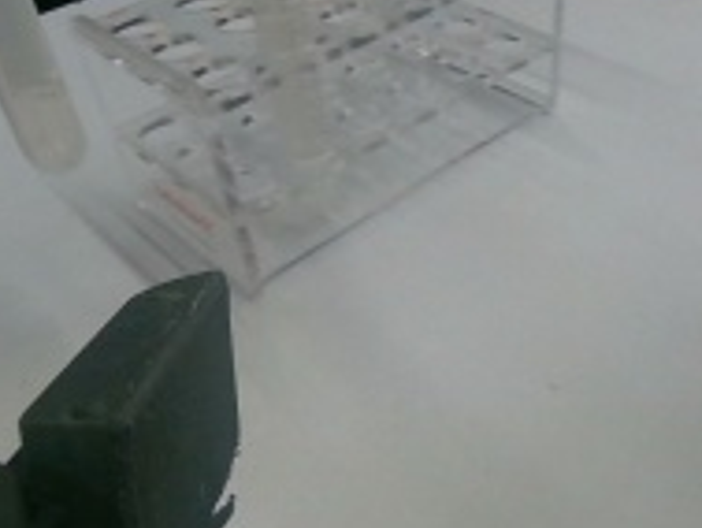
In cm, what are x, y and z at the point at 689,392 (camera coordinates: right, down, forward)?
(9.6, 3.6, 22.0)

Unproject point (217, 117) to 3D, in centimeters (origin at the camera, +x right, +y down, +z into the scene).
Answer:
(-3.7, -4.1, 23.4)

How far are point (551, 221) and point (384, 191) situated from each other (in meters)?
0.06

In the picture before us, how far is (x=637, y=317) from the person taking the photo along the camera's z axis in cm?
24.4

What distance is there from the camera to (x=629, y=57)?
36.1cm

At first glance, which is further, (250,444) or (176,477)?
(250,444)

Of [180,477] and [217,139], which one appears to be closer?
[180,477]

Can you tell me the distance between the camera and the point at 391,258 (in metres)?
0.28

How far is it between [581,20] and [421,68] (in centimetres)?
12.6

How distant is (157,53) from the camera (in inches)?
10.31

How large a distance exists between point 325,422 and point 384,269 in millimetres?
65

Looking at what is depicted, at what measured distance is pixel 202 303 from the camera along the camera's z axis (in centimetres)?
9.2

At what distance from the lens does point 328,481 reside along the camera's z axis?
0.21m

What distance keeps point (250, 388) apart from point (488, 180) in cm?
12.4

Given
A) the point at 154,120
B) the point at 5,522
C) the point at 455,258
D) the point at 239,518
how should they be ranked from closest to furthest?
the point at 5,522
the point at 239,518
the point at 455,258
the point at 154,120

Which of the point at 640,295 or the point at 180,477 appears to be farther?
the point at 640,295

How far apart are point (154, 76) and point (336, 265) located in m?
0.08

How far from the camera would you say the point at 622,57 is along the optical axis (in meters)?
0.36

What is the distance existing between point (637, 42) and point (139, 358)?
34.7cm

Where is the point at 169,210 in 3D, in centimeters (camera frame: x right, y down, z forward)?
(-6.6, -1.9, 30.4)

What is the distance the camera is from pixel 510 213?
0.950ft

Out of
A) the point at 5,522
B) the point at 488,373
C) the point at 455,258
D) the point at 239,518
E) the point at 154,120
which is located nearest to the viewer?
the point at 5,522

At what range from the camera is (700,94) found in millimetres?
332
